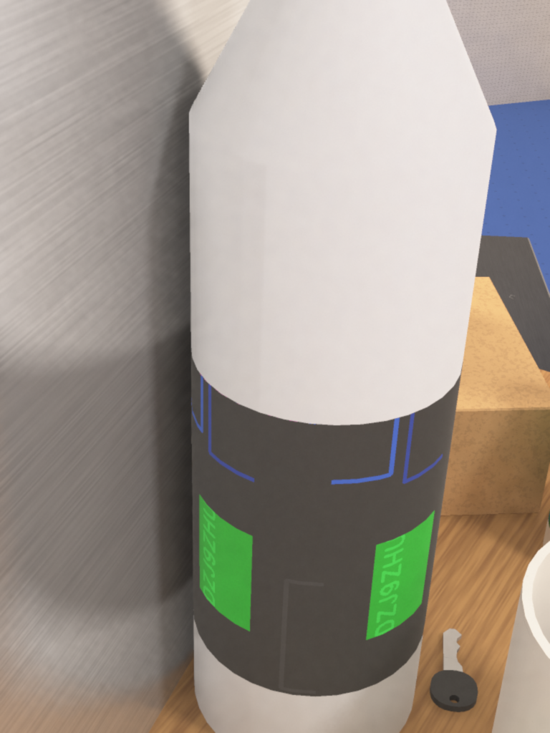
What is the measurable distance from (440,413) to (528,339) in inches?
14.03

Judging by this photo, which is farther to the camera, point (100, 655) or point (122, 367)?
point (100, 655)

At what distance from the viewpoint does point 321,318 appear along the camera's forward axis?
0.301m

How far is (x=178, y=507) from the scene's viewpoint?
0.391m

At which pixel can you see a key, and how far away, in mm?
(452,678), 437 mm

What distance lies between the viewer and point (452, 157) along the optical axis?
28.7cm

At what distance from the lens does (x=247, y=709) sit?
1.288ft

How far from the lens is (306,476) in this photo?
32.9cm

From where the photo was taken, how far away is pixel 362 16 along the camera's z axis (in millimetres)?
275

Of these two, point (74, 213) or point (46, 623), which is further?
point (46, 623)

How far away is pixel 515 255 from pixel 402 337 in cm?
49.1

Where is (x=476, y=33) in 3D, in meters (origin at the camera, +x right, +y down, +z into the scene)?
(0.685, -1.133, 3.721)

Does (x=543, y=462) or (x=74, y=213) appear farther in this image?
(x=543, y=462)

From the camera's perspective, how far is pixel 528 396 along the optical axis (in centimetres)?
50.5

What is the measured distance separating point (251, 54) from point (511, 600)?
28.9 cm

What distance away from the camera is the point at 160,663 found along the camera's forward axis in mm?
409

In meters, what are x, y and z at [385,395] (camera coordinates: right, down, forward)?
(0.032, 0.008, 0.317)

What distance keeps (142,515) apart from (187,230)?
95 millimetres
